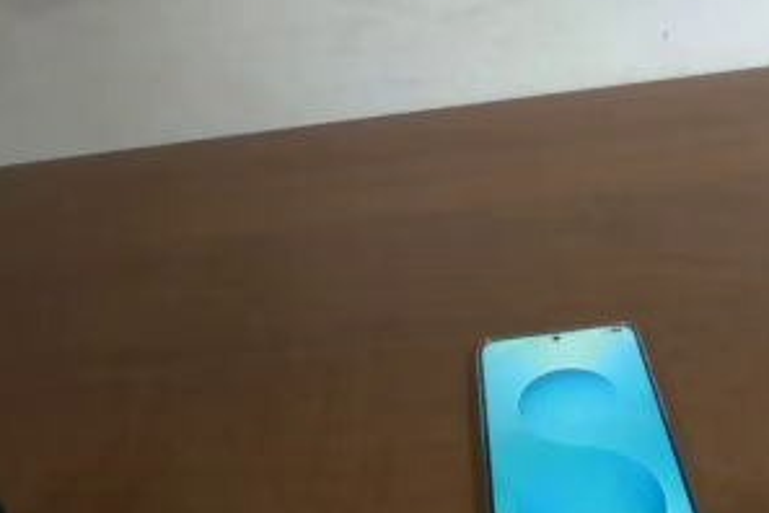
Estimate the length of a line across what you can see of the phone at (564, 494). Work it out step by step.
Actual span ≈ 7.2 cm
Edges: (486, 502), (687, 482)
Span in the image = √((687 - 486)² + (502 - 482)²) = 202 px
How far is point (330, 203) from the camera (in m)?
0.53
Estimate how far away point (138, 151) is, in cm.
64.9
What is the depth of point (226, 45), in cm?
61.0
